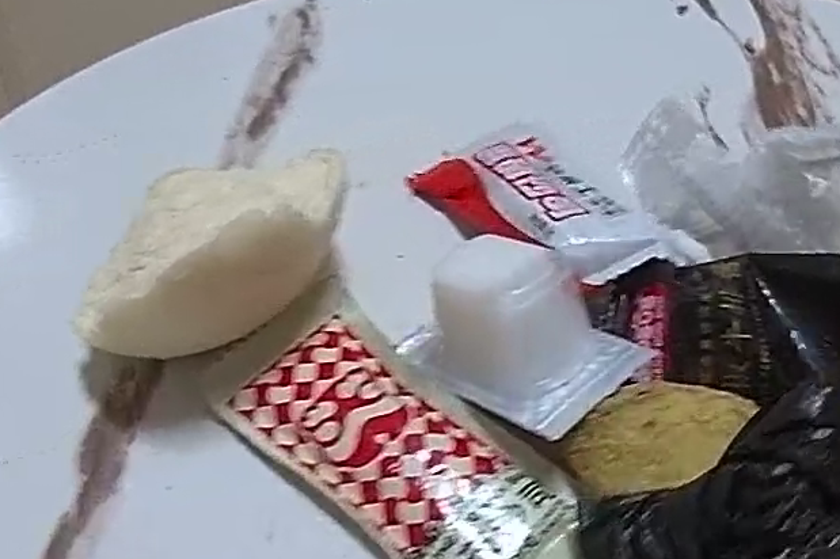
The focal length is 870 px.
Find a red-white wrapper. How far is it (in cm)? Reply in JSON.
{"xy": [533, 185], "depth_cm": 22.5}
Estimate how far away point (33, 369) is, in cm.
18.3
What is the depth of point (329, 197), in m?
0.182
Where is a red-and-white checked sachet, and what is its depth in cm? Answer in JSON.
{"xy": [396, 453], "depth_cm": 16.7}
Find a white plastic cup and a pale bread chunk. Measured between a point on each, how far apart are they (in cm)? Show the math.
White plastic cup: pixel (500, 316), depth ~ 16.0 cm
Pale bread chunk: pixel (213, 258), depth ~ 16.3 cm
Gap across the image ~ 5.9 cm
Depth gap = 16.3 - 16.0 = 0.3 cm
Distance = sqrt(gap across the image**2 + depth gap**2) = sqrt(5.9**2 + 0.3**2) = 5.9 cm
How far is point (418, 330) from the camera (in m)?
0.197
